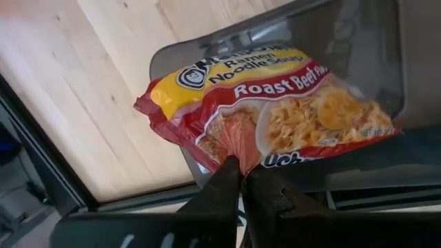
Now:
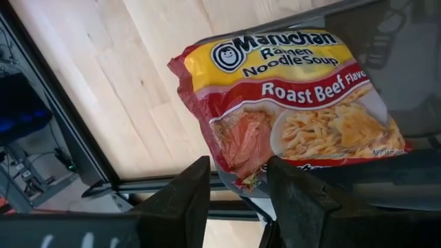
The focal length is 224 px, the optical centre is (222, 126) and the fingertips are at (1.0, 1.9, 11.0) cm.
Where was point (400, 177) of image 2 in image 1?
[365, 163]
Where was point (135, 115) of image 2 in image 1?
[108, 132]
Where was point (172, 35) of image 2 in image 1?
[138, 47]
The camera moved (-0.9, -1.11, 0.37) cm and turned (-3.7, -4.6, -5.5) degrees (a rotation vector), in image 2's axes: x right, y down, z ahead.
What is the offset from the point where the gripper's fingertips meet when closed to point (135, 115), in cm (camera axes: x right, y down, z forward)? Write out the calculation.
Same point in image 1: (108, 132)
Lens distortion: small
With the camera's turn undone = (108, 132) rotated by (3.7, 4.6, 5.5) degrees = (130, 108)
Shift in y = 108 - 115 = -7 px, too small to triangulate
Depth by eye: about 33.1 cm
Right of the camera = (x - centre x) * depth / focal length = (135 - 222) * 33.1 / 224 = -12.9 cm
Down from the camera = (y - centre y) * depth / focal length = (115 - 126) * 33.1 / 224 = -1.6 cm
From the fingertips = (right, down, depth) - fingertips = (-12.9, -1.6, 33.1) - (1.0, 1.9, 11.0) = (-13.9, -3.5, 22.1) cm
Would the fingertips close on that exact spot? no
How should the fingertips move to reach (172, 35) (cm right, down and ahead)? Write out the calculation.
Same point in image 1: (138, 47)
Lens distortion: small
With the camera's turn undone = (138, 47) rotated by (3.7, 4.6, 5.5) degrees = (165, 26)
Shift in y = 26 - 35 = -9 px, too small to triangulate
Depth by eye: about 25.0 cm
Right of the camera = (x - centre x) * depth / focal length = (172 - 222) * 25.0 / 224 = -5.6 cm
Down from the camera = (y - centre y) * depth / focal length = (35 - 126) * 25.0 / 224 = -10.2 cm
From the fingertips = (right, down, depth) - fingertips = (-5.6, -10.2, 25.0) - (1.0, 1.9, 11.0) = (-6.6, -12.1, 14.0) cm
Would the fingertips close on that exact spot? no
